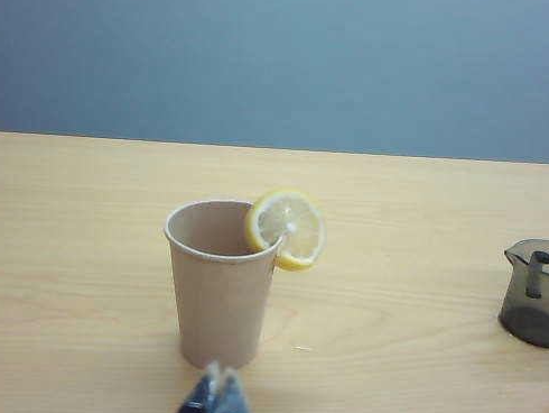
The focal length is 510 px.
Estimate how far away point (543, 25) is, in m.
0.68
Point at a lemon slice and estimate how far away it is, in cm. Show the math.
Position in the image: (285, 230)
Endpoints: (253, 205), (320, 252)
Size in the image = √((320 - 253)² + (252 - 205)²) = 82 px
Real size ≈ 5.2 cm
Depth = focal length × real size / size in the image = 510 × 5.2 / 82 = 32.3 cm
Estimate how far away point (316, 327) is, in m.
0.38
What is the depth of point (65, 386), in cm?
31.4
